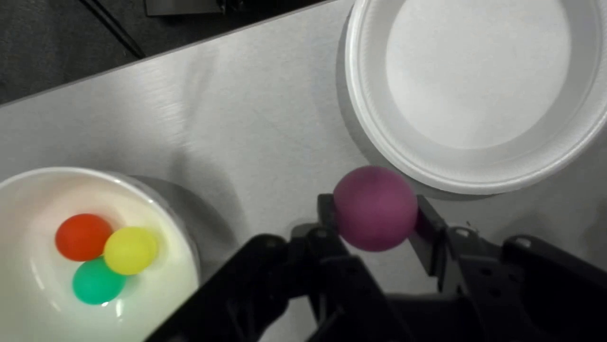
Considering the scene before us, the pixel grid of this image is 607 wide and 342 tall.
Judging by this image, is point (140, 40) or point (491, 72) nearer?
point (491, 72)

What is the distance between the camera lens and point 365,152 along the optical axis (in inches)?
12.49

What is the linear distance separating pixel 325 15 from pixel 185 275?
0.253 meters

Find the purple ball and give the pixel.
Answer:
[374,209]

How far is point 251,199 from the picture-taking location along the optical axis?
1.066 ft

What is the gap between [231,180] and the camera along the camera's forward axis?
0.321 meters

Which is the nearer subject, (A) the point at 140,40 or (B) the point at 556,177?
(B) the point at 556,177

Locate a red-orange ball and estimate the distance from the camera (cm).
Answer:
[84,237], 28.9 cm

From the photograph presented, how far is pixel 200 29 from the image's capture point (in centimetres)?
103.9

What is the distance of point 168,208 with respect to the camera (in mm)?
264

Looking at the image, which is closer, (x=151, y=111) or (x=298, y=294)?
(x=298, y=294)

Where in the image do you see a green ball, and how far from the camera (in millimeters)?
[98,281], 293 millimeters

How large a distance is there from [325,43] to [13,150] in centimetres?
29.4

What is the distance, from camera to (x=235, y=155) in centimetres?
31.6

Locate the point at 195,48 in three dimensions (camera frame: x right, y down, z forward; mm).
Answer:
(-95, -106, 299)

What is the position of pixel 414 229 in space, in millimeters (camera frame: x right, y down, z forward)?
(49, 26, 156)

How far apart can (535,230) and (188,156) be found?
1.094 ft

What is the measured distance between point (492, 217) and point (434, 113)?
116 millimetres

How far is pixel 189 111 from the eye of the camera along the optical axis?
30.9cm

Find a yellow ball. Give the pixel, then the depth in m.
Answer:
(130,250), 0.289 m

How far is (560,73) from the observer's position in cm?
29.7
